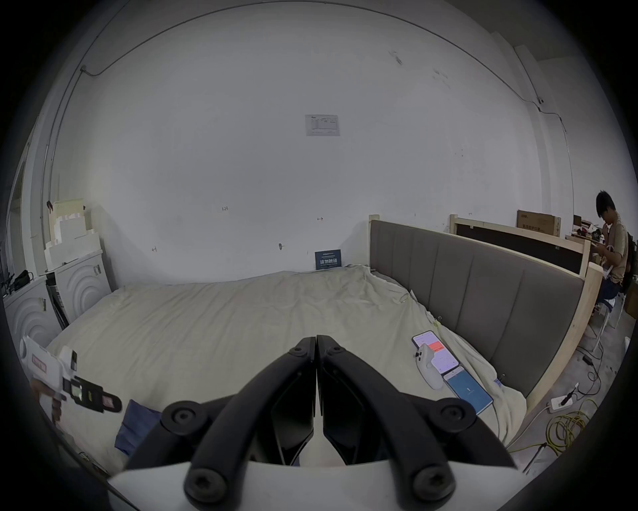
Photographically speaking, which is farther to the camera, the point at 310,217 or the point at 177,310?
the point at 310,217

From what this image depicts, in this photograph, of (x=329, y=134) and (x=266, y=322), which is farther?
(x=329, y=134)

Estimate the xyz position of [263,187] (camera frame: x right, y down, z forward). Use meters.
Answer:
(-0.352, -0.429, 1.109)

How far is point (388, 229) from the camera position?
935 millimetres

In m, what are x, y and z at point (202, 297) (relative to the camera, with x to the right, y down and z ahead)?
(-0.637, 0.226, 0.889)

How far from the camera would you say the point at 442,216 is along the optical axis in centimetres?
136.3

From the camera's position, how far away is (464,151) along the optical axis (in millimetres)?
1238

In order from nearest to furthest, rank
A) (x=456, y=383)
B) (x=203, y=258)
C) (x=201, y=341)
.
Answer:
(x=456, y=383)
(x=201, y=341)
(x=203, y=258)

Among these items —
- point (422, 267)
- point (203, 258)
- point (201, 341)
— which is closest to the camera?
point (201, 341)

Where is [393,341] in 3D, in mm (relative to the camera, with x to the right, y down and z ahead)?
(227, 262, 511)

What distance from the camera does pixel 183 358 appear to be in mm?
447

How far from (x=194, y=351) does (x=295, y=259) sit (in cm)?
86.1

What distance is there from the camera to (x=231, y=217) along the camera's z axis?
1118mm

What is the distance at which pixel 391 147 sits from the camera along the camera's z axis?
1.159 m

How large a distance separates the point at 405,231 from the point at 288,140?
2.944ft

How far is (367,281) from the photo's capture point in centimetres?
94.0

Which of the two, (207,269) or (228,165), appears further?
(207,269)

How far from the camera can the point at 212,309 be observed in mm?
762

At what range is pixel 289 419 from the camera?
0.064 metres

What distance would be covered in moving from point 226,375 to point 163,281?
1.179 meters

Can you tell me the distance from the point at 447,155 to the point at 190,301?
2.133 meters

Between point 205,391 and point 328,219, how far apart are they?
1.115 m

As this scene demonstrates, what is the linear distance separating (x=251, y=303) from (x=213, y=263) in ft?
1.830
